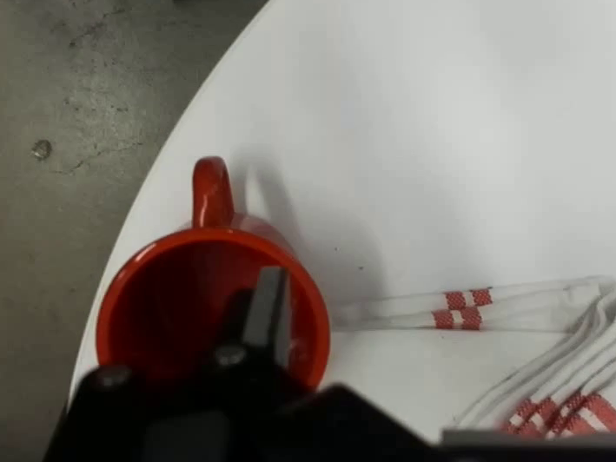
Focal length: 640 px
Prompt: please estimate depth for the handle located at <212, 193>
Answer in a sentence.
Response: In camera coordinates, the handle located at <212, 193> has a depth of 25.9 centimeters.

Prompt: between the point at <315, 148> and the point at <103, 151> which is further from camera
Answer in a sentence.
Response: Between the point at <103, 151> and the point at <315, 148>, the one that lies farther from the camera is the point at <103, 151>.

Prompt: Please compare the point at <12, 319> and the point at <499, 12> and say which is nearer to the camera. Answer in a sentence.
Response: When the point at <12, 319> and the point at <499, 12> are compared by distance to the camera, the closer is the point at <499, 12>.

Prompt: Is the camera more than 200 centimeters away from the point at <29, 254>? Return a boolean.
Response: false

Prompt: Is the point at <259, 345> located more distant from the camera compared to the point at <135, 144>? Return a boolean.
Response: false

